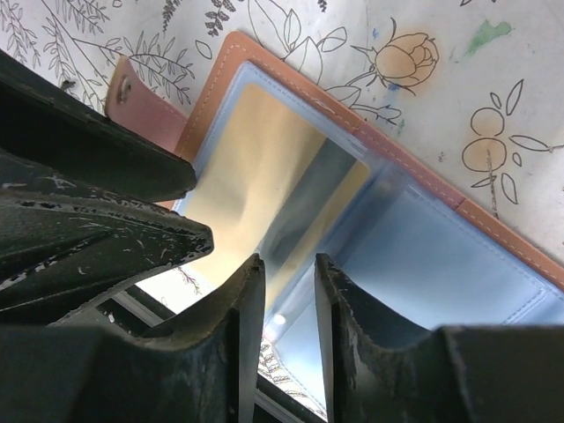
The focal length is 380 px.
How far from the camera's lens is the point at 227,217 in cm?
16.1

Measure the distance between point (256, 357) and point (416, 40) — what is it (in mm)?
110

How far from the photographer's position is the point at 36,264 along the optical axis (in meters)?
0.101

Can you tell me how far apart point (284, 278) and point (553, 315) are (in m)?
0.096

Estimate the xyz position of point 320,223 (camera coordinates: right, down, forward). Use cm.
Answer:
(1.4, 0.5, 14.4)

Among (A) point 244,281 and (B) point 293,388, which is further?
(B) point 293,388

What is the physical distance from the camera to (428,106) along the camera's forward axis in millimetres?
121

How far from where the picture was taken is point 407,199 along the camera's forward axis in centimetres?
12.9

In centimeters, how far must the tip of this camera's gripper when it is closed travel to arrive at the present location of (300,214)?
2.0

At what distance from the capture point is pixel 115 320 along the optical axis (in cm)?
22.5

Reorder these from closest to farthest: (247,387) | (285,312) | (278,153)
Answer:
(247,387)
(278,153)
(285,312)

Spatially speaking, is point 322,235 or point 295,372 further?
point 295,372

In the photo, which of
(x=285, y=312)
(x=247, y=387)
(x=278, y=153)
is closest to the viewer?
(x=247, y=387)

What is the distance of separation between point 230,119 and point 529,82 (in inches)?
3.95

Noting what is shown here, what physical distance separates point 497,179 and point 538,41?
0.132 feet

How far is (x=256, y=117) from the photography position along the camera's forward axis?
0.144m

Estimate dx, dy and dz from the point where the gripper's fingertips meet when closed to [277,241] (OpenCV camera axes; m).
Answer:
(-0.005, -0.008, 0.005)

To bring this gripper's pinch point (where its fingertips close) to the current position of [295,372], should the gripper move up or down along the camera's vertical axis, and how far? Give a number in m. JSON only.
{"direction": "down", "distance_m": 0.055}

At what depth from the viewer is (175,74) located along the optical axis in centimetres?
15.8

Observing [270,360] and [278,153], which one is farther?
[270,360]

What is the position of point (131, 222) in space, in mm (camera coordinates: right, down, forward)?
(-43, 3, 109)

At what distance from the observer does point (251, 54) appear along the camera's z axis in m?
0.141

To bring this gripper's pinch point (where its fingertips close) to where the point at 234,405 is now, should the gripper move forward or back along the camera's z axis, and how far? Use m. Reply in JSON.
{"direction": "back", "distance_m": 0.071}

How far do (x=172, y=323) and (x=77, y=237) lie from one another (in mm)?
43

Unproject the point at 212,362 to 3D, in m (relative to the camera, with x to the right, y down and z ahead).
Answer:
(-0.011, 0.023, 0.059)

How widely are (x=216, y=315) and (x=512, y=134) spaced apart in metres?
0.101

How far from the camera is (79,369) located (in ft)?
0.105
